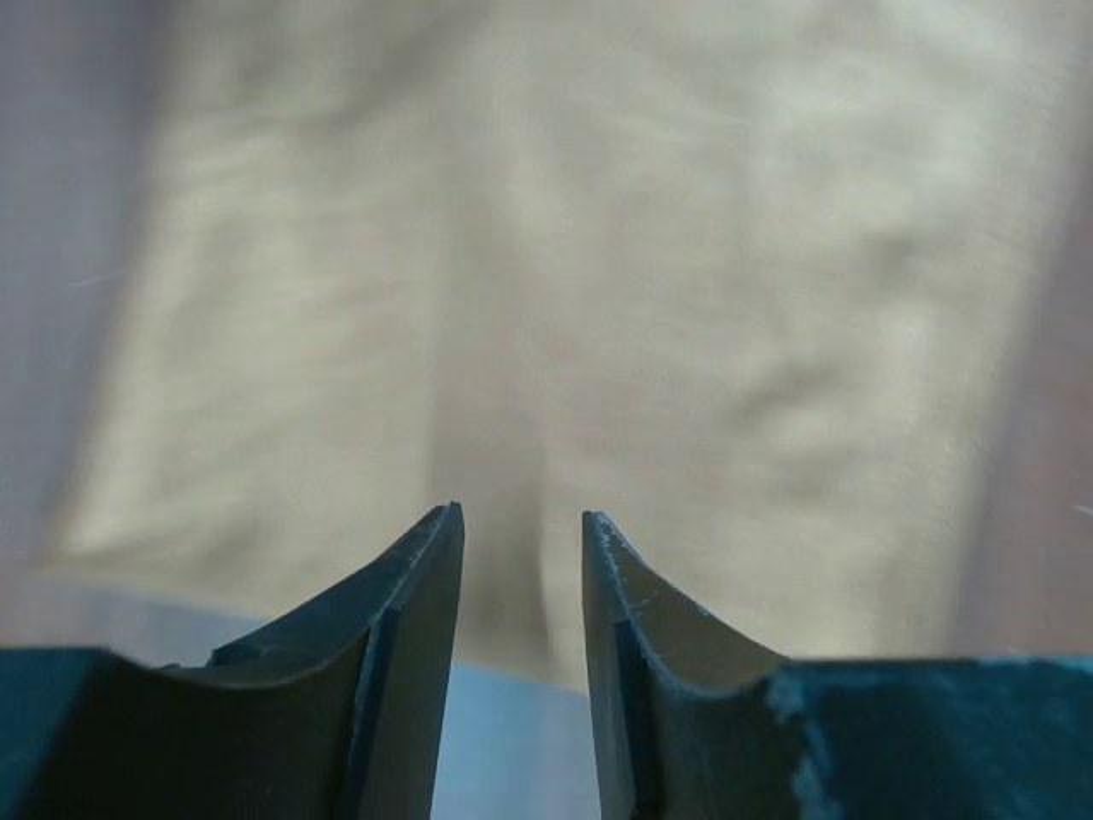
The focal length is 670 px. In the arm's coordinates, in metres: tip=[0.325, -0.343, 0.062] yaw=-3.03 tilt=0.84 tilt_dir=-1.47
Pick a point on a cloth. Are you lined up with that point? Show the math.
Cloth: pixel (685, 269)
Going straight down, the gripper lands at: (524, 500)
Error right in the image ≈ 0.046 m
Error up in the image ≈ 0.065 m
Image right, in the arm's axes = (cos(yaw), sin(yaw)) = (cos(-3.03), sin(-3.03)) = (-0.994, -0.111)
Image up, in the arm's axes = (-sin(yaw), cos(yaw)) = (0.111, -0.994)
Move = error right × image right + error up × image up = 0.046 × (-0.994, -0.111) + 0.065 × (0.111, -0.994) = (-0.039, -0.070) m
Target = tip + move = (0.325, -0.343) + (-0.039, -0.070) = (0.286, -0.413) m
Distance to move = √((-0.039)² + (-0.070)²) = 0.080 m
Lined up (within 0.02 m)? 0.080 ≥ 0.02, so no
